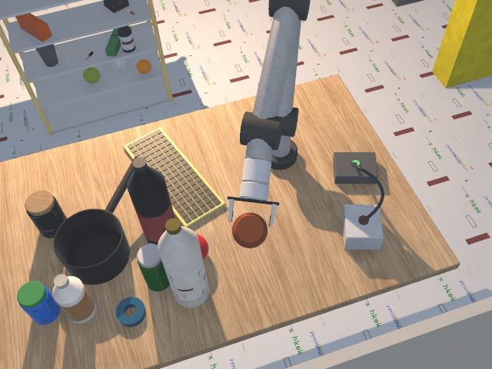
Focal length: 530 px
How much does the jar at (44, 212) measure along its longest side in meters? No need to be exact. Reply in plain English.

That's around 0.1 meters.

How far is it from the bottle at (73, 298) over to the jar at (44, 212) in meters? No need to be exact. Reply in plain English.

I get 0.3 meters.

Guess how far the bottle at (73, 298) is from the lens. In meters, please. No need to be exact. Reply in plain English.

It's about 1.2 meters away.

